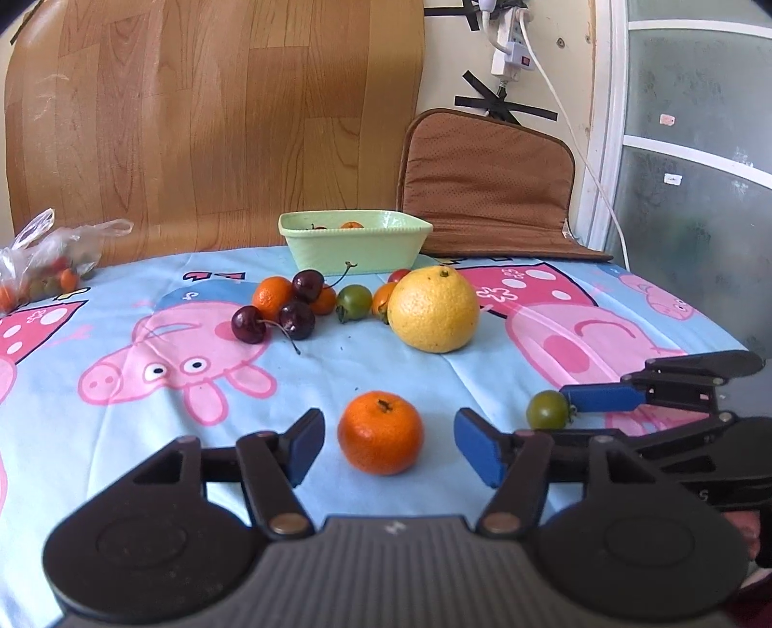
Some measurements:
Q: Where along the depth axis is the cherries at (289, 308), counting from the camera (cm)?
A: About 25.9cm
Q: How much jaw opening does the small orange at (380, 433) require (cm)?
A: About 4.1cm
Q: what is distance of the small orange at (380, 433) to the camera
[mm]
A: About 155mm
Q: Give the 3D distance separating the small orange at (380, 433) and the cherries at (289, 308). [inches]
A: About 5.6in
